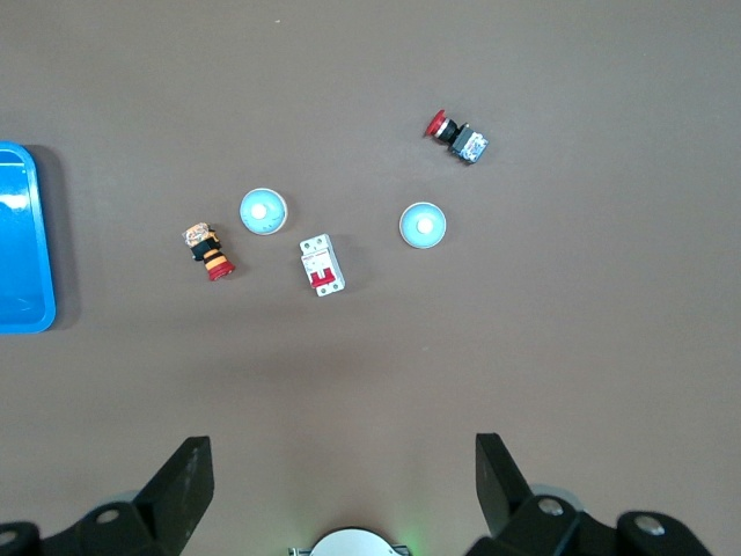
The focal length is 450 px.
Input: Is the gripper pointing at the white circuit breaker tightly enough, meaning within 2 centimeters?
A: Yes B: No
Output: B: No
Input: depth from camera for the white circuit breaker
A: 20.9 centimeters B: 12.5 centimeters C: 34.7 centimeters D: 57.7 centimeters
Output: D: 57.7 centimeters
